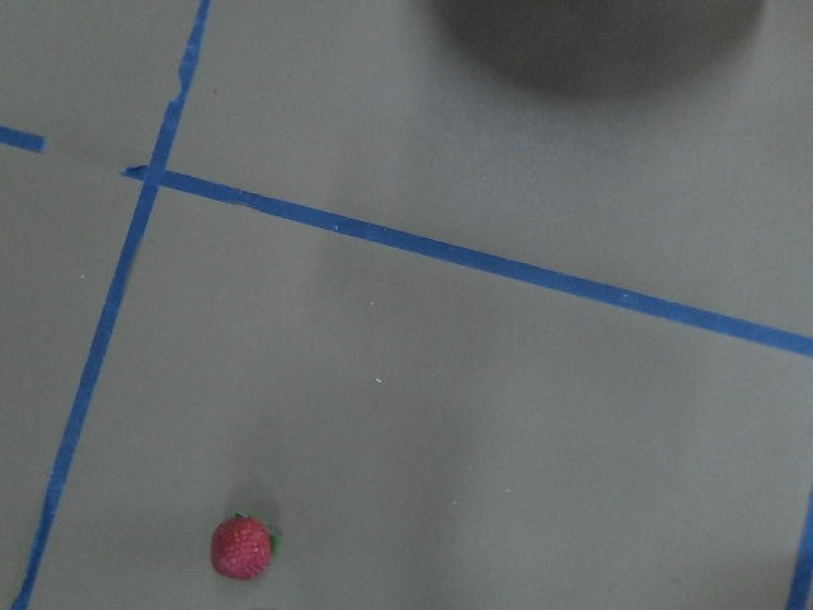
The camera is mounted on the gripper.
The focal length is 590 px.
How much jaw opening does the strawberry at (244, 545) require?
Answer: The strawberry at (244, 545): about 33 millimetres.
please estimate depth for the strawberry at (244, 545)
Answer: It's about 298 millimetres away.
